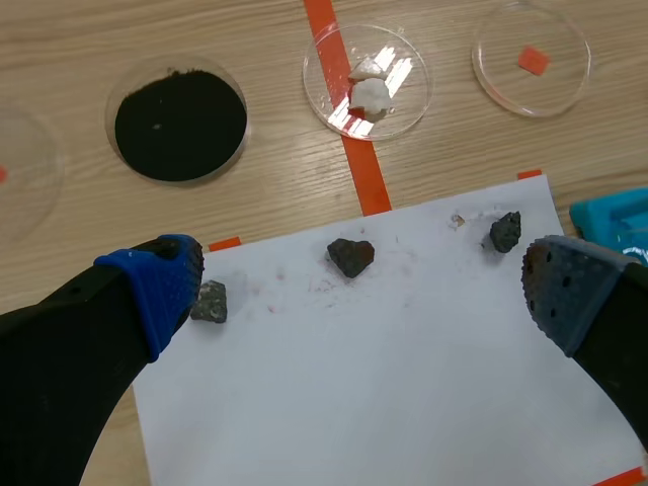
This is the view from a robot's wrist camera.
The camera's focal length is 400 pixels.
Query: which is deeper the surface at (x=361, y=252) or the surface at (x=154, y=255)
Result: surface at (x=361, y=252)
